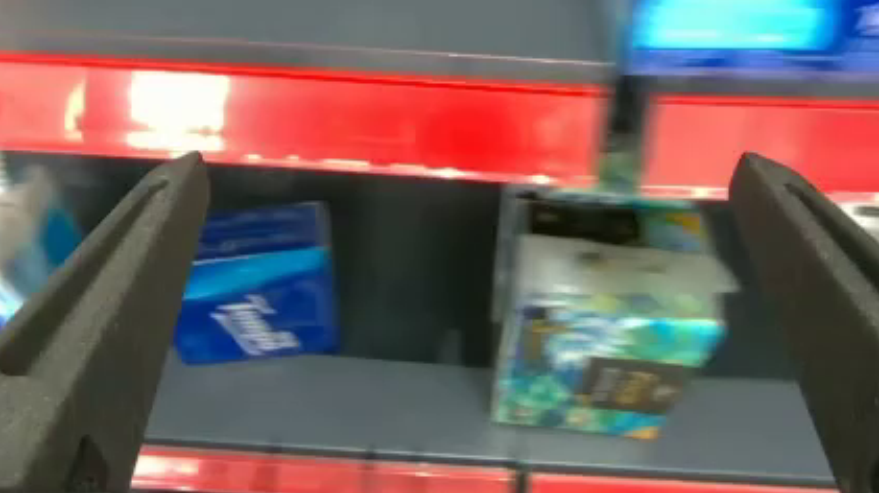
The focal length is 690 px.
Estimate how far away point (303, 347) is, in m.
0.628
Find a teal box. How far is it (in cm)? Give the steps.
Position in the image: (614, 326)
Edge pixels: (503, 308), (726, 320)
Size in the image = sqrt((726 - 503)**2 + (320 - 308)**2) = 223 px
Physical size ~ 14.2 cm
Distance = focal length * physical size / size in the image = 690 * 14.2 / 223 = 43.9 cm
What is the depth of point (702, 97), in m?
0.252
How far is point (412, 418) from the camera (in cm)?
60.0
